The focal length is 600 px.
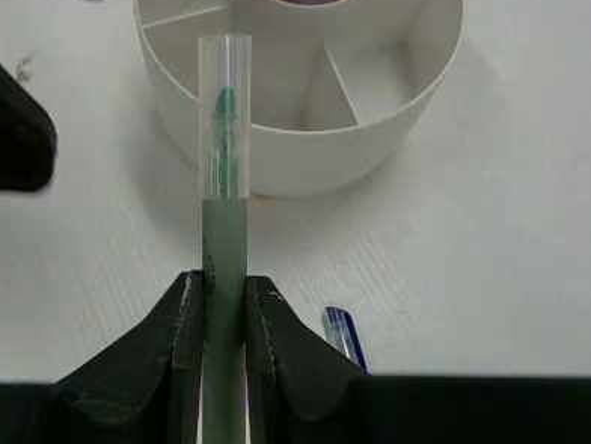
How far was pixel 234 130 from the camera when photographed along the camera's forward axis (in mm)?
137

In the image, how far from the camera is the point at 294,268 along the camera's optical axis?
316mm

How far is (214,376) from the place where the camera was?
0.459 ft

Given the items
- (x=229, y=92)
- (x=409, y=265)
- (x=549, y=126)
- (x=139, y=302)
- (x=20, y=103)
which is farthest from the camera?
(x=549, y=126)

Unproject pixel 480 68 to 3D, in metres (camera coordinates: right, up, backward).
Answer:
(0.111, 0.093, -0.371)

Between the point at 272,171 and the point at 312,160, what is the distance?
22 mm

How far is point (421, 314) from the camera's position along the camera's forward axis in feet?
1.03

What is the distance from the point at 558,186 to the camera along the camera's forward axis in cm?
34.9

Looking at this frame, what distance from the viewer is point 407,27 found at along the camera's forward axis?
31.4 cm

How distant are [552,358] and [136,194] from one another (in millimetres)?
231

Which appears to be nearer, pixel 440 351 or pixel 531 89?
pixel 440 351

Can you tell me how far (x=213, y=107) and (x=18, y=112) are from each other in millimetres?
56

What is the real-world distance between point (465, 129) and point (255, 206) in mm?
131

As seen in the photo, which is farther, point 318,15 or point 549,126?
point 549,126

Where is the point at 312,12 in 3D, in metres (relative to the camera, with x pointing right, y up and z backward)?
(0.006, 0.082, -0.234)

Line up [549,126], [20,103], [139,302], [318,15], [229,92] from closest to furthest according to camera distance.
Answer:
[20,103], [229,92], [318,15], [139,302], [549,126]

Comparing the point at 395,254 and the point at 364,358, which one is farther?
the point at 395,254

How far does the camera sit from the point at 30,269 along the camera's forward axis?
0.979 ft

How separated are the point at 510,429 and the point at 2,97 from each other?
0.08 metres

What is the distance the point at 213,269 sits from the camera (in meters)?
0.14

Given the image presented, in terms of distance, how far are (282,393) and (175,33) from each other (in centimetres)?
21.3

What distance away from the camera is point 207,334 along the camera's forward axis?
0.14 m

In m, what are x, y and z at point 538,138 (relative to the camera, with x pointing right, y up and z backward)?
(0.139, 0.049, -0.359)
